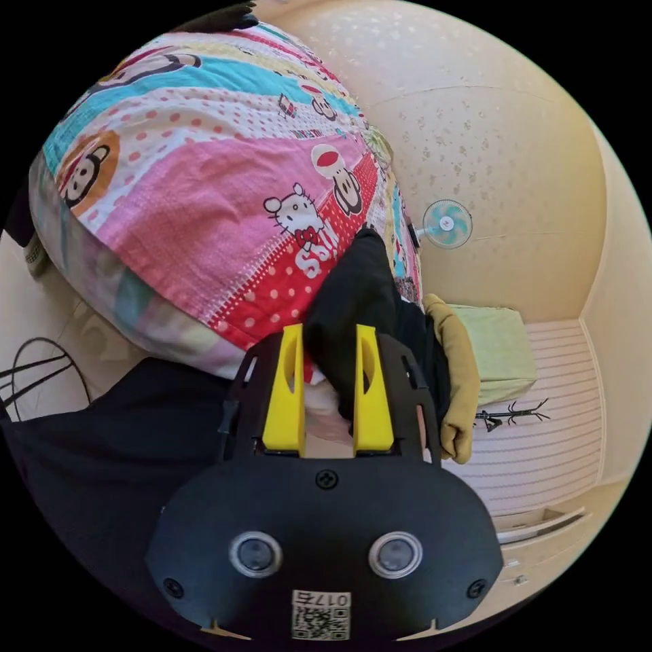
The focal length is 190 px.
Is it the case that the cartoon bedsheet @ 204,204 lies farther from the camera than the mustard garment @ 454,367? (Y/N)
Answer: N
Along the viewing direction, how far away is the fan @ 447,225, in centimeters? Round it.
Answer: 106 centimeters
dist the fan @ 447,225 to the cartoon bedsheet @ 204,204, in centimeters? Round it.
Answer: 152 centimeters
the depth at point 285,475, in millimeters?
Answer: 45 millimeters
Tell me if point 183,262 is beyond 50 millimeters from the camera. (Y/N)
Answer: Y
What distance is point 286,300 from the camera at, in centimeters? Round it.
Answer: 17 centimeters
